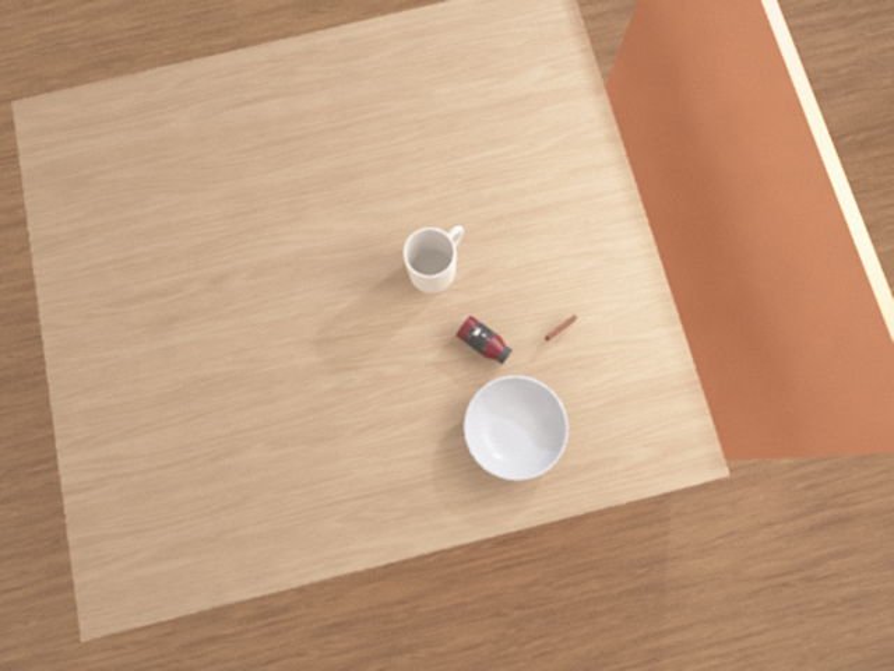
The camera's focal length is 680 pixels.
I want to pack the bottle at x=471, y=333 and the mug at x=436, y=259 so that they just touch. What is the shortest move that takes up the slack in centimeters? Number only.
6.6
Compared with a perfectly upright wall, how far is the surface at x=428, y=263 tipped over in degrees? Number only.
90
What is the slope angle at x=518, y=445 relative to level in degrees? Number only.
1
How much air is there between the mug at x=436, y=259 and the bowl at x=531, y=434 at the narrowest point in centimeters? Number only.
18.0
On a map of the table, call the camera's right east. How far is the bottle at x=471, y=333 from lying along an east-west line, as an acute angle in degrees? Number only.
37
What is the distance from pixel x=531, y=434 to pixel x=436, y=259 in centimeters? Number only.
33.7
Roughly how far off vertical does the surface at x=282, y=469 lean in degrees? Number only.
90
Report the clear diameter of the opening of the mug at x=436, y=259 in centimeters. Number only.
7.7
